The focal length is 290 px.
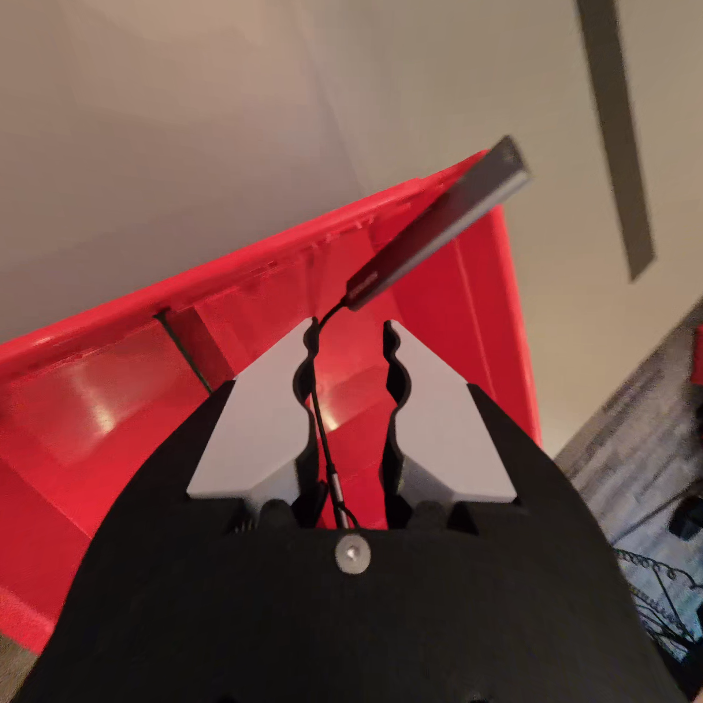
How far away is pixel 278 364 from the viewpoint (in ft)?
0.329

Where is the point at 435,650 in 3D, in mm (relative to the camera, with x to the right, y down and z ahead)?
(11, 41, 40)

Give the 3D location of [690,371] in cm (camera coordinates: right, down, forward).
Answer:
(218.3, 12.6, 190.2)

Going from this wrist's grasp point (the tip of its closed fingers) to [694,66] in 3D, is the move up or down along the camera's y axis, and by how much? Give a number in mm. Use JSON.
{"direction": "up", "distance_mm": 270}

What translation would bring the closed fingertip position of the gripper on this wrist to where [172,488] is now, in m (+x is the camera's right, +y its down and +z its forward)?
(-0.039, 0.044, -0.089)

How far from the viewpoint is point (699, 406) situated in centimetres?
207.7

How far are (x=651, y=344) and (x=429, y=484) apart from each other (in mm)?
497

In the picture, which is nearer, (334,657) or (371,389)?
(334,657)

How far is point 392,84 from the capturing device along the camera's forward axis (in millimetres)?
199

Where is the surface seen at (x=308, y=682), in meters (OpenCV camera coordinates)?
(-0.006, 0.042, 0.038)

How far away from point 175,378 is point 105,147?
131mm

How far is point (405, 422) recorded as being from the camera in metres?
0.079

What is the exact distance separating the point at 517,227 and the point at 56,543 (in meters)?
0.407

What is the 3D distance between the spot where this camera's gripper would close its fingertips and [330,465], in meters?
0.117

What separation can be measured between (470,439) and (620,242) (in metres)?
0.385

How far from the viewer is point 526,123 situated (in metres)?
0.243

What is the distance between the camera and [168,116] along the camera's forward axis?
0.162m

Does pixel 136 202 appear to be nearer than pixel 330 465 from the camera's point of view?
Yes

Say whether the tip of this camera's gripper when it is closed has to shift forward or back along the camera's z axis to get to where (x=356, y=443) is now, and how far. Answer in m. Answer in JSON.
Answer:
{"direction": "forward", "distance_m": 0.102}

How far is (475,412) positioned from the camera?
0.272ft

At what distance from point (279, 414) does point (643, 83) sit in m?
0.443

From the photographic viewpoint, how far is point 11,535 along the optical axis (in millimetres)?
159

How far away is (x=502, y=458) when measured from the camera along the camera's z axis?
0.230 ft

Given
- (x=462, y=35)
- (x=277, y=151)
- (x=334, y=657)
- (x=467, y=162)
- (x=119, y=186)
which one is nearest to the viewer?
(x=334, y=657)

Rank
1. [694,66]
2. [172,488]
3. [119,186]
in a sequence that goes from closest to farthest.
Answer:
[172,488] → [119,186] → [694,66]

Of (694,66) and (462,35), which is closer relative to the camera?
(462,35)

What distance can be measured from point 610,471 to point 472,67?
2429 mm
